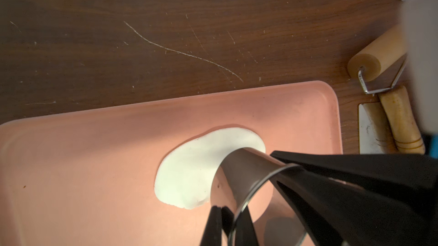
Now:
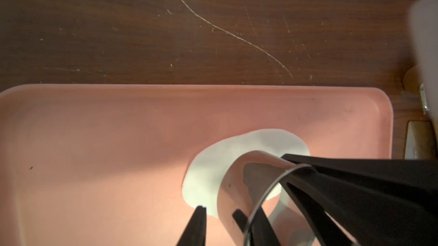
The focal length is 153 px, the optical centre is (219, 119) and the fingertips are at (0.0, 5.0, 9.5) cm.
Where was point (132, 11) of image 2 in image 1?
[94, 48]
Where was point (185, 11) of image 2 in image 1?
[139, 40]
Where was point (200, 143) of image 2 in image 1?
[166, 148]
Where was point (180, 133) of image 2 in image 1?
[147, 142]
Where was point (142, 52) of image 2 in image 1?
[107, 80]
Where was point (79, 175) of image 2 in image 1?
[65, 187]
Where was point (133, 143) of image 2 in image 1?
[107, 156]
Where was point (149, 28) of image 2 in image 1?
[110, 59]
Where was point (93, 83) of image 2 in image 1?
[68, 111]
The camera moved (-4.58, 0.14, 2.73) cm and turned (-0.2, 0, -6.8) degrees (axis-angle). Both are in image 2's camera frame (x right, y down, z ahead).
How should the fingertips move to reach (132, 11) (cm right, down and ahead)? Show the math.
Same point in image 1: (94, 48)
Lens distortion: small
Corrected for the turn = (94, 48) rotated by (0.2, 0, 6.8) degrees = (103, 33)
Shift in x = 103 - 132 = -29 px
Pixels from centre = 103 - 219 = -116 px
Depth = (focal length · move right - pixels from centre · move ahead) / shift = (153 · (-4.58) - (-116) · 2.73) / (-29) = (-700.74 - (-316.68)) / (-29) = -384.06 / (-29) = 13.2 cm
Right of the camera ≈ -7.5 cm
Down from the camera ≈ -8.7 cm
From the fingertips = (right, down, depth) - fingertips = (-7.5, -8.7, 13.2) - (0.0, 5.0, 9.5) = (-7.5, -13.7, 3.7) cm
Is that point where the fingertips would close? no
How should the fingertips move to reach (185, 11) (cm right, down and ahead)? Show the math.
Same point in image 1: (139, 40)
Lens distortion: small
Corrected for the turn = (139, 40) rotated by (0.2, 0, 6.8) degrees = (149, 30)
Shift in x = 149 - 185 = -36 px
Pixels from centre = 149 - 219 = -70 px
Depth = (focal length · move right - pixels from centre · move ahead) / shift = (153 · (-4.58) - (-70) · 2.73) / (-36) = (-700.74 - (-191.1)) / (-36) = -509.64 / (-36) = 14.2 cm
Right of the camera ≈ -3.1 cm
Down from the camera ≈ -9.4 cm
From the fingertips = (right, down, depth) - fingertips = (-3.1, -9.4, 14.2) - (0.0, 5.0, 9.5) = (-3.1, -14.4, 4.7) cm
Is that point where the fingertips would close? no
